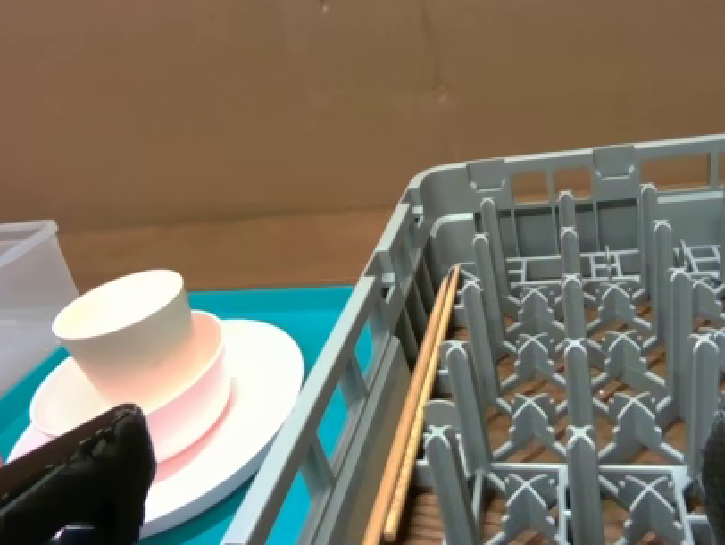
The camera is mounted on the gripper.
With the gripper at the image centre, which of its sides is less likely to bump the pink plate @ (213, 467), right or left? right
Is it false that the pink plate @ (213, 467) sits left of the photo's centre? no
